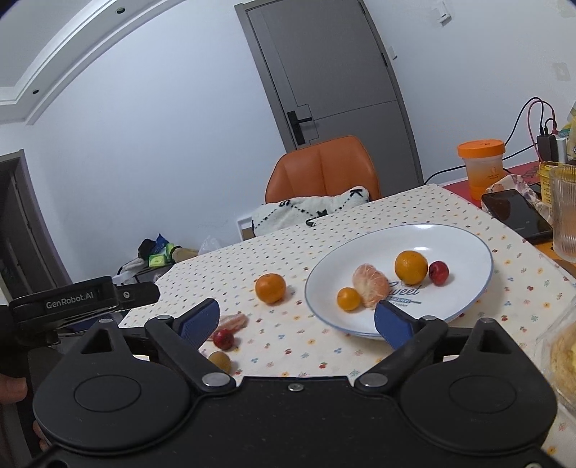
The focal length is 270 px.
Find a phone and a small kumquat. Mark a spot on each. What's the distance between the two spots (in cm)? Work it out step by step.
Phone: at (515, 216), depth ≈ 29.6 cm
Small kumquat: at (348, 299), depth ≈ 27.0 cm
Gap in the image plane ≈ 28.3 cm
Depth gap = 29.6 - 27.0 = 2.6 cm
Total distance = √(gap in the image plane² + depth gap²) = √(28.3² + 2.6²) = 28.4 cm
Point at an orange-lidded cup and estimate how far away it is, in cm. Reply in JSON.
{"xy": [481, 167], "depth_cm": 39.4}
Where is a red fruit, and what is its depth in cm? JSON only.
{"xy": [438, 273], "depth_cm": 25.3}
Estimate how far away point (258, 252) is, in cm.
56.0
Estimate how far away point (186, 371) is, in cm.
5.8
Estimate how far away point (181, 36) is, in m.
1.418
